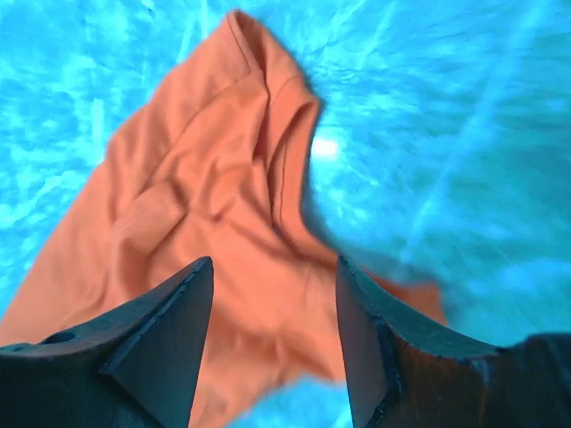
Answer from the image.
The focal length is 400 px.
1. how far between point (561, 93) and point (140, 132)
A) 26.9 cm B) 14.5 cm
A)
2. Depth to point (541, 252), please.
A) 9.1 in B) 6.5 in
A)
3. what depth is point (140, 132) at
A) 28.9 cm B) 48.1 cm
A)
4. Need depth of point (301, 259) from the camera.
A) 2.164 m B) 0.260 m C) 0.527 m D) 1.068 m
B)
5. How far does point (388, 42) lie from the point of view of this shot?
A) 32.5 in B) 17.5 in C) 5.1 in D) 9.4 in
D)
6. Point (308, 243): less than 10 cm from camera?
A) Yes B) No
B)
